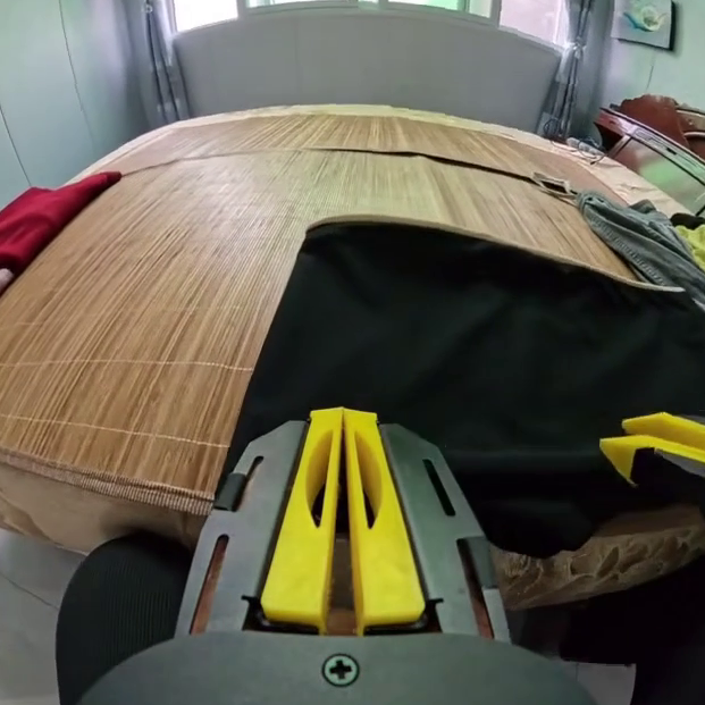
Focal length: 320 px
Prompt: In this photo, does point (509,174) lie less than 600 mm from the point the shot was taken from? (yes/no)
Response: no

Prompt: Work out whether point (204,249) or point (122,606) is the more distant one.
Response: point (204,249)

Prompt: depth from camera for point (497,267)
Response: 370 mm

